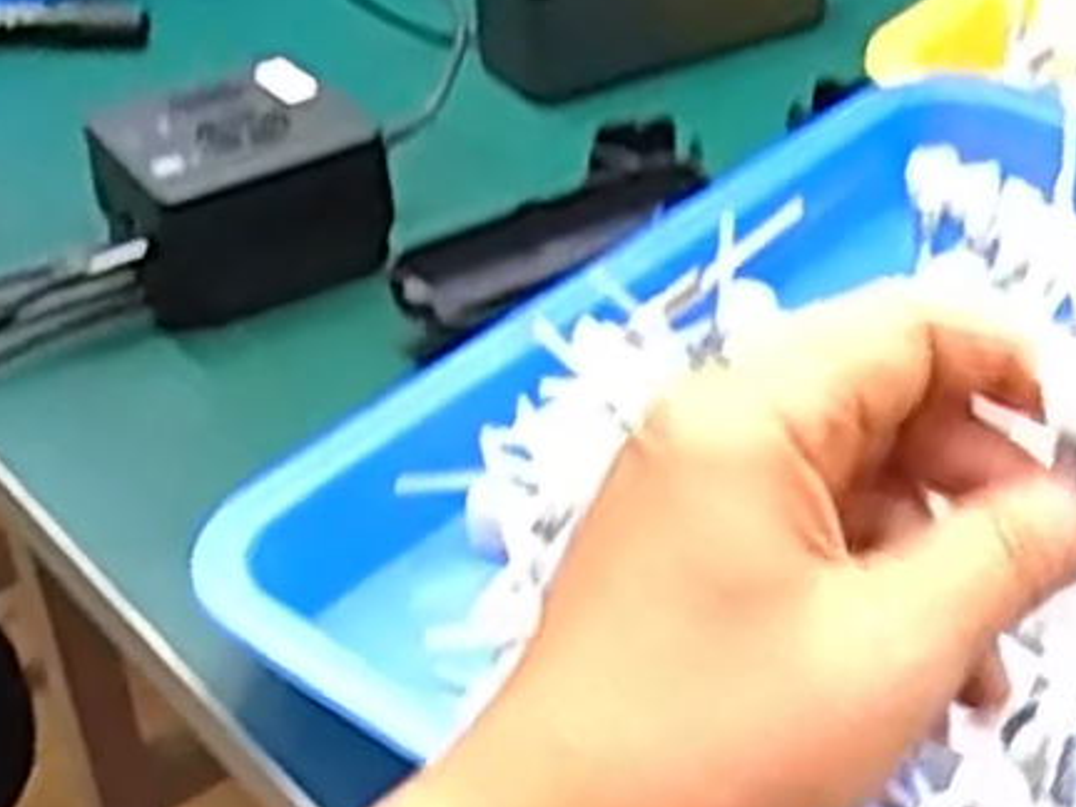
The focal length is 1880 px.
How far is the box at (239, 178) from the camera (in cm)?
59.7
